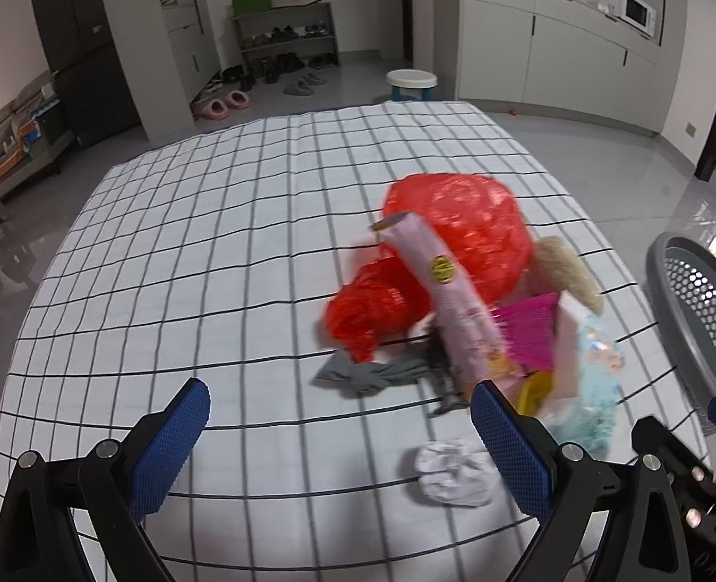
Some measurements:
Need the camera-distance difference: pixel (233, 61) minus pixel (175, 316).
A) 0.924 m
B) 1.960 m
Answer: B
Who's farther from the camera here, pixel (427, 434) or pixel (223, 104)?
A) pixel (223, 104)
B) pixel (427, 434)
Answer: A
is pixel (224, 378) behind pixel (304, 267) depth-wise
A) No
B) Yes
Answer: A
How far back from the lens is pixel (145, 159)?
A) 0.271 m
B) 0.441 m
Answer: B
